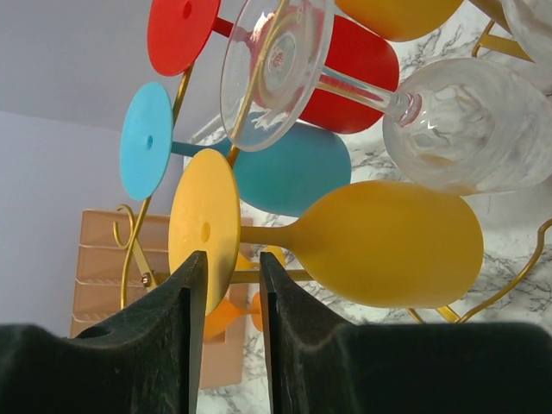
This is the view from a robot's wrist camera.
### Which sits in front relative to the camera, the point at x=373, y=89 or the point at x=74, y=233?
The point at x=373, y=89

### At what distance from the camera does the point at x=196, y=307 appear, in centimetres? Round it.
11 centimetres

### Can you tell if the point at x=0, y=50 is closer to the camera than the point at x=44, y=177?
Yes

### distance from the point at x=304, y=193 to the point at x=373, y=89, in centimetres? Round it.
15 centimetres

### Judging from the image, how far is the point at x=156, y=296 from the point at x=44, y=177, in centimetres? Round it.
99 centimetres

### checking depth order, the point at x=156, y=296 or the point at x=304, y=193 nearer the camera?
The point at x=156, y=296

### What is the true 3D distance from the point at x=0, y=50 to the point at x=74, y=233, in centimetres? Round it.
46 centimetres

